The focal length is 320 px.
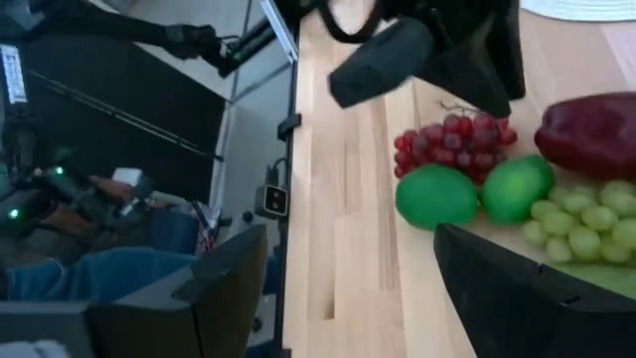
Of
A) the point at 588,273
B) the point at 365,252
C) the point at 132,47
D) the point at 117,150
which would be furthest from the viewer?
the point at 132,47

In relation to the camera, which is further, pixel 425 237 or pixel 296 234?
pixel 296 234

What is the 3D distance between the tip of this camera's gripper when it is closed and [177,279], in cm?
5.8

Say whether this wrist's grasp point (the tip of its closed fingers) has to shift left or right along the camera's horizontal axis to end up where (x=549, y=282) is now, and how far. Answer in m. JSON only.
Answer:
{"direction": "right", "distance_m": 0.036}

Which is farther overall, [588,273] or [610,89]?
[610,89]

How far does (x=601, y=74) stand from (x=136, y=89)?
2.324 m

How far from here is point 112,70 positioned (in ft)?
6.441

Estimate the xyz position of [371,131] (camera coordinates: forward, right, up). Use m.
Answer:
(0.455, 0.073, 0.069)

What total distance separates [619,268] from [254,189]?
1.906 metres

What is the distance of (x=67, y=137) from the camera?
1701mm

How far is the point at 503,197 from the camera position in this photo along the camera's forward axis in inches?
10.73

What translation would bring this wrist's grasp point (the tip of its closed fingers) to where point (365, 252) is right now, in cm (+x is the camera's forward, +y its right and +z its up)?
(28.8, 4.6, -6.9)

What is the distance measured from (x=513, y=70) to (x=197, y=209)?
2040 millimetres

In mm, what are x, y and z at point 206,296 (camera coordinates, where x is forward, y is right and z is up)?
(62, -22, -22)

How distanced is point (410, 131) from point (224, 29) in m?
3.253

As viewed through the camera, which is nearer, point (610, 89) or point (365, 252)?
point (610, 89)

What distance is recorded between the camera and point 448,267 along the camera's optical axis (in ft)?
0.314

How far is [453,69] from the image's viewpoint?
0.637 ft

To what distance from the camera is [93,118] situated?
182.3cm

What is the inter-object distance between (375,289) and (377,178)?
0.139 metres

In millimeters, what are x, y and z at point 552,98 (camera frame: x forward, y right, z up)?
(313, 229, 81)

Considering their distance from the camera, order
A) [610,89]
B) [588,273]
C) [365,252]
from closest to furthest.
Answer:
[588,273] → [610,89] → [365,252]

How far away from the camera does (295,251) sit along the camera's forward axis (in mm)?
478

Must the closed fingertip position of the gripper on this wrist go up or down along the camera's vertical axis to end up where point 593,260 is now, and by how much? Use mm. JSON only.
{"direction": "down", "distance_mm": 37}

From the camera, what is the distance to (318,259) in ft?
1.454

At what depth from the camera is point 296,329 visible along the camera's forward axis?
0.428 metres
